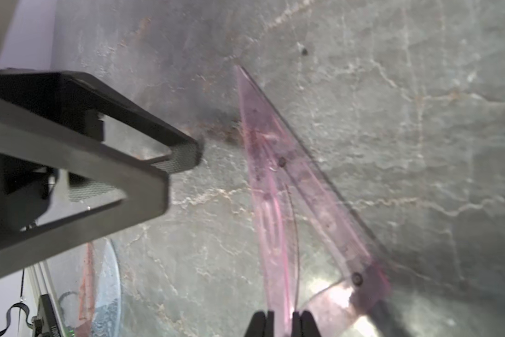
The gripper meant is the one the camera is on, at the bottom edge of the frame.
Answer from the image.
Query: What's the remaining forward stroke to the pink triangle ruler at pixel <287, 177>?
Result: 52 mm.
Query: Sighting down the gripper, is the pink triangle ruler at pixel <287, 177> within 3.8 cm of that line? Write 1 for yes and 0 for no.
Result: 1
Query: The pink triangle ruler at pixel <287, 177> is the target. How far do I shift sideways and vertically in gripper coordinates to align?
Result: Right 3 mm and up 21 mm.
